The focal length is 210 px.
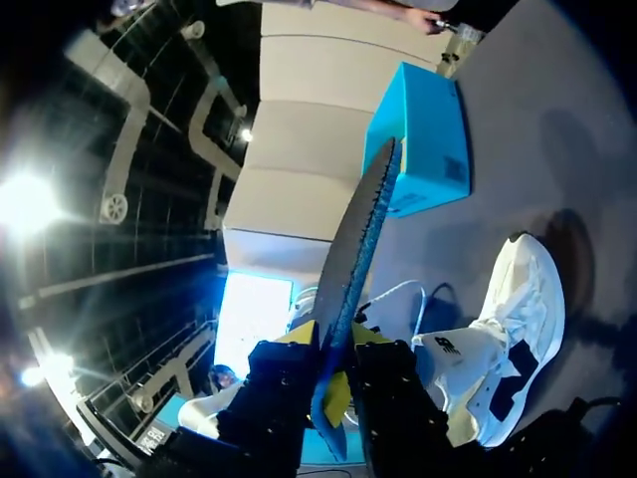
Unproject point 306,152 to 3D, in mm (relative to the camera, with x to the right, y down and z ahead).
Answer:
(-265, -924, 1946)

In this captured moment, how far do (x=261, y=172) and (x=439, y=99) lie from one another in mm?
1916

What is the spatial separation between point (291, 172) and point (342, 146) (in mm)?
584

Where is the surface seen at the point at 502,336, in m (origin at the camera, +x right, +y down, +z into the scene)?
(0.154, 0.083, 0.130)

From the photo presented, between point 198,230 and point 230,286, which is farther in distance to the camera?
point 198,230

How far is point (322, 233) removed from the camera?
1805 millimetres

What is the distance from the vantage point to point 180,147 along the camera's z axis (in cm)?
303.3

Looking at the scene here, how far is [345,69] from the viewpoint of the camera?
146.4cm

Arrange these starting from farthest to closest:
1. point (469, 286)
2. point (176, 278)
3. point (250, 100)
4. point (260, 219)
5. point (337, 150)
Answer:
point (250, 100) → point (176, 278) → point (337, 150) → point (260, 219) → point (469, 286)

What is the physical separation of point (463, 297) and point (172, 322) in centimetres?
522.1

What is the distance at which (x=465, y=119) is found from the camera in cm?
31.3

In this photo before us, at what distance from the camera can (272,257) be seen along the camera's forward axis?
1886mm

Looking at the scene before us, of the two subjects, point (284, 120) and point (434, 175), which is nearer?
point (434, 175)

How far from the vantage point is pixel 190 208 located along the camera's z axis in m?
3.799

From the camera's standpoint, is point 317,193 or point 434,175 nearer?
point 434,175

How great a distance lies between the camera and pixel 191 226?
3.935 m

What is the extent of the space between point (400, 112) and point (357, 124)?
1705 mm

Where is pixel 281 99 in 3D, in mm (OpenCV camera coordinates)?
(-571, -1624, 1870)

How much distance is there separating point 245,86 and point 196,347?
22.202 feet

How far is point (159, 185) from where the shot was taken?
9.237ft

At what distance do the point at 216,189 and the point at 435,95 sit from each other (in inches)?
209.21

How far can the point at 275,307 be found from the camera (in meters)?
1.795

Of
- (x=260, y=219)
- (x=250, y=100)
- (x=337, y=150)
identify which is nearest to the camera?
(x=260, y=219)
